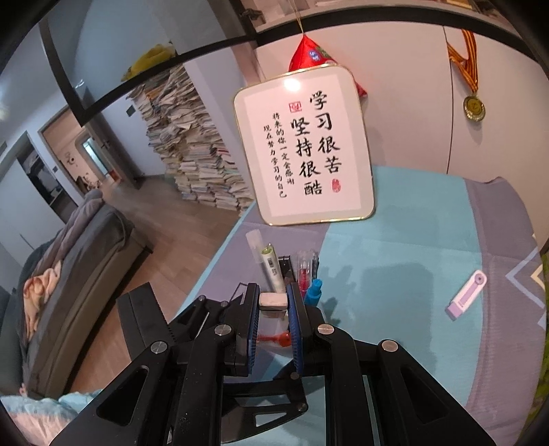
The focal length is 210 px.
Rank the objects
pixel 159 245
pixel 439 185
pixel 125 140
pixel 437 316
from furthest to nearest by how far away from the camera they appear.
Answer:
pixel 125 140
pixel 159 245
pixel 439 185
pixel 437 316

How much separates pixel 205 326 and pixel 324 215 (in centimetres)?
23.7

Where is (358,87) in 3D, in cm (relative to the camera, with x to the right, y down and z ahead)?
(20.8, -35.7, 39.2)

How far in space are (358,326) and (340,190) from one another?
192mm

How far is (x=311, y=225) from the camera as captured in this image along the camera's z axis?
340 millimetres

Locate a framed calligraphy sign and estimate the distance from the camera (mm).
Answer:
(305,144), 288 mm

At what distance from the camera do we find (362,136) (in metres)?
0.254

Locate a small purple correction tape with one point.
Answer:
(466,299)

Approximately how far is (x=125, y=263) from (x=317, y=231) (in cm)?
140.0

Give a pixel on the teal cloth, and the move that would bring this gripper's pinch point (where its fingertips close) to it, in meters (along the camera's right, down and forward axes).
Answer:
(394, 247), offset (0.168, -0.018, 0.130)

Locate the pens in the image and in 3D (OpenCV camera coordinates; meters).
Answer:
[270,268], at (-0.002, 0.028, 0.176)

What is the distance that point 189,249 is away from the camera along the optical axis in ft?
4.129

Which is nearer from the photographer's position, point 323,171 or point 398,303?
point 398,303

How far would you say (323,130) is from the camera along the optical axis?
0.269 m

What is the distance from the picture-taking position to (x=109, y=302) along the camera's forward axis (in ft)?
3.970

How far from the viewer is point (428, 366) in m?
0.148

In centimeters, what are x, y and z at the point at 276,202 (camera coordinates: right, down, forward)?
(0.5, -5.3, 34.5)

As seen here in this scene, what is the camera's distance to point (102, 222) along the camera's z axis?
106.4 centimetres

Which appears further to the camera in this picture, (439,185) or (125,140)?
(125,140)

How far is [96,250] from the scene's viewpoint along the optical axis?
1.026 metres

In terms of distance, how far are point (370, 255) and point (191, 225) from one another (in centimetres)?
135.3
